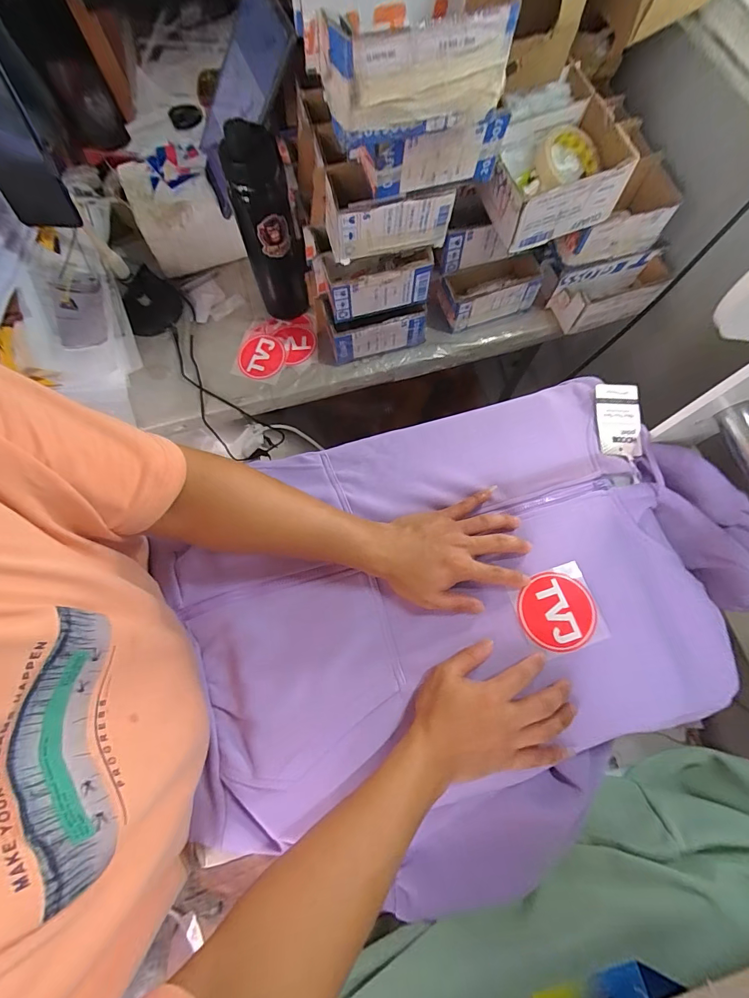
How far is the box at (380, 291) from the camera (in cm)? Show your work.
Endpoints: (312, 270), (433, 265)
Physical size ≈ 18.4 cm
Size in the image = √((433 - 312)² + (270 - 265)²) = 121 px
Focal length ≈ 400 px
Distance from the camera = focal length · physical size / size in the image = 400 · 18.4 / 121 = 60.8 cm
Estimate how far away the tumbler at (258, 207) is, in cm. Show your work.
Endpoints: (240, 118), (292, 320)
Physical size ≈ 32.7 cm
Size in the image = √((292 - 240)² + (320 - 118)²) = 209 px
Distance from the camera = focal length · physical size / size in the image = 400 · 32.7 / 209 = 62.6 cm
